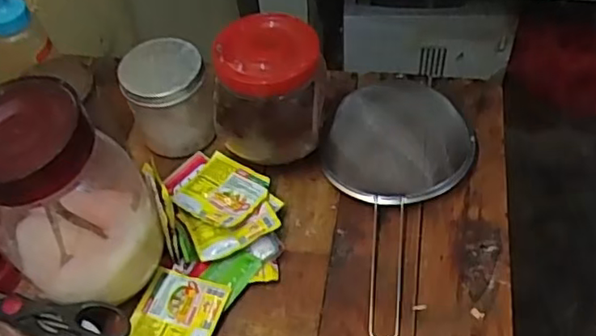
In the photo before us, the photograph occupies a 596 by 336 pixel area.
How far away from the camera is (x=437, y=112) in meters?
0.672

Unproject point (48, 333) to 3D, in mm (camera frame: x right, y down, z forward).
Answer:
(-213, 142, 522)

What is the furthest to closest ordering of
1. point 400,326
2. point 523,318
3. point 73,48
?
point 523,318, point 73,48, point 400,326

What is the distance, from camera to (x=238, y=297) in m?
0.576

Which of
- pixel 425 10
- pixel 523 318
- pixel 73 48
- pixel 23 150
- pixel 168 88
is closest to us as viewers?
pixel 23 150

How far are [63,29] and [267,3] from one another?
27.34 inches

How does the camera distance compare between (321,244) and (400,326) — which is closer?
(400,326)

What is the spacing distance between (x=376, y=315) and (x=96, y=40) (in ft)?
2.041

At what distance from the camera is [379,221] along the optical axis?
24.49 inches

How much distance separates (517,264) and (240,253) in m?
0.996

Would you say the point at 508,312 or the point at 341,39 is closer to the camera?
the point at 508,312

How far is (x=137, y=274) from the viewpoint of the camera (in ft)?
1.848

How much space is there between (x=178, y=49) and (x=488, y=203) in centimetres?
36.2

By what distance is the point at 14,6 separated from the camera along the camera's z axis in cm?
59.1

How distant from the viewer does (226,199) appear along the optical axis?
2.040 feet

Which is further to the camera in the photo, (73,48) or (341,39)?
(341,39)

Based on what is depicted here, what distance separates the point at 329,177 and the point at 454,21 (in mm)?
1046

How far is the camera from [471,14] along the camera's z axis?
1519 millimetres

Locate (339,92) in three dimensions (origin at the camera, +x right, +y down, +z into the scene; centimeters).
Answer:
(5.0, -9.0, 73.6)

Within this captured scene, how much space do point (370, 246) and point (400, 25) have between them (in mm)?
1091

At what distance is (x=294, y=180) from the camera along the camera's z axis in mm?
663

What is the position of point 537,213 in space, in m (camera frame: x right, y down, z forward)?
(0.596, 0.113, 1.524)

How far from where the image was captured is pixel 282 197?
64.7cm
